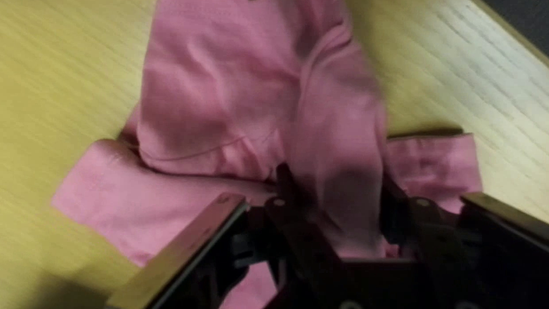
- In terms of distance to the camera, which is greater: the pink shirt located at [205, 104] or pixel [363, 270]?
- The pink shirt located at [205, 104].
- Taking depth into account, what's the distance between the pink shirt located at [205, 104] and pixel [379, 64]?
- 8.9 centimetres.
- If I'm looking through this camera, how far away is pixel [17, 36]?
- 17.6 centimetres.
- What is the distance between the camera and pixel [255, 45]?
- 15.5 centimetres.
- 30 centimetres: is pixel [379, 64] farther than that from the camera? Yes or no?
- No.
